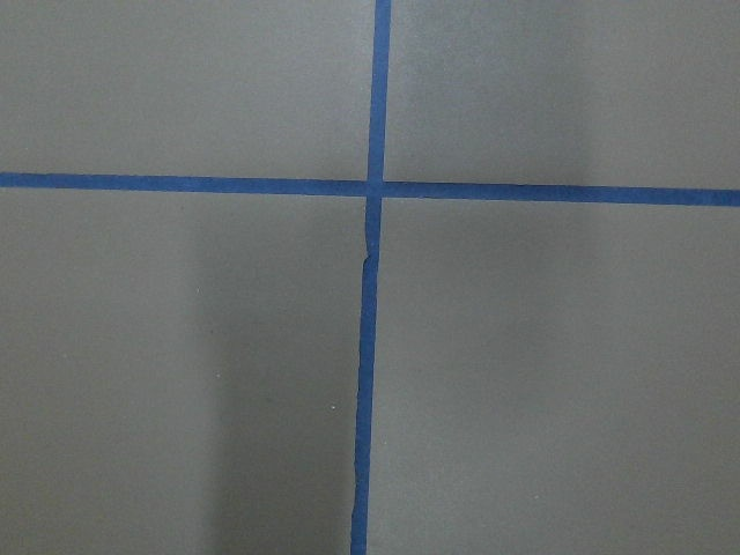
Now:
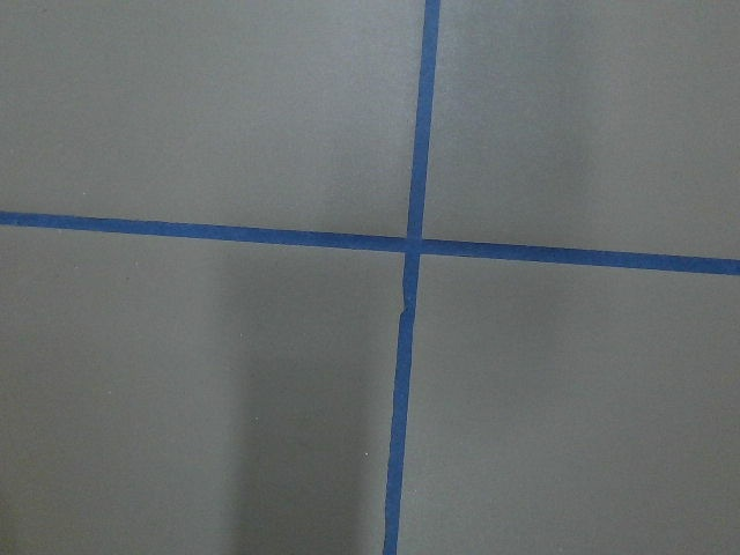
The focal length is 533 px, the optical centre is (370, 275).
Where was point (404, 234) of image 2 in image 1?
[364, 177]
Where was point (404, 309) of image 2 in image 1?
[367, 255]
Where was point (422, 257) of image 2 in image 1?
[384, 200]
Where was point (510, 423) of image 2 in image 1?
[481, 370]
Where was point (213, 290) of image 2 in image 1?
[168, 244]
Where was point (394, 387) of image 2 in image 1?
[360, 338]
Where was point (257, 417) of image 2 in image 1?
[219, 375]
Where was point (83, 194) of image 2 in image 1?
[29, 149]
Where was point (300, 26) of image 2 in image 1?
out of view
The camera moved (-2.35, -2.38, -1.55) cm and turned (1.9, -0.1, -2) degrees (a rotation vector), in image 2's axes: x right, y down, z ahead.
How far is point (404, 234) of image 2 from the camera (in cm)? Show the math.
Same point in image 1: (364, 177)
Lens distortion: small
Without the rotation = (364, 177) rotated by (-1.9, 0.1, 2) degrees = (368, 195)
Disparity in y = 195 - 234 = -39 px
Pixels from centre = 195 - 275 = -80 px
Depth = (focal length · move down - pixels from centre · move ahead) / disparity = (533 · (-2.38) - (-80) · (-1.55)) / (-39) = (-1268.54 - 124) / (-39) = -1392.54 / (-39) = 35.7 cm
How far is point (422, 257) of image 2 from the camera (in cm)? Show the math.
Same point in image 1: (384, 200)
Lens distortion: small
Without the rotation = (384, 200) rotated by (-1.9, 0.1, 2) degrees = (387, 218)
Disparity in y = 218 - 257 = -39 px
Pixels from centre = 218 - 275 = -57 px
Depth = (focal length · move down - pixels from centre · move ahead) / disparity = (533 · (-2.38) - (-57) · (-1.55)) / (-39) = (-1268.54 - 88.35) / (-39) = -1356.89 / (-39) = 34.8 cm
